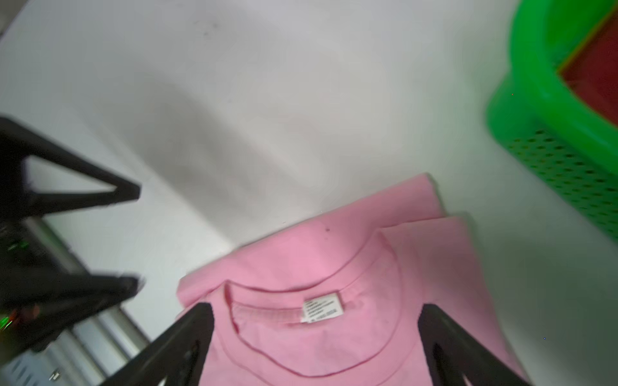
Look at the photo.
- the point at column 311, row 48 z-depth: 0.237 m
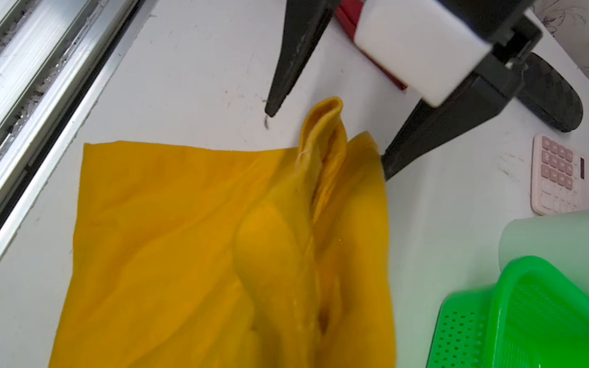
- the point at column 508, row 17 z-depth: 0.082 m
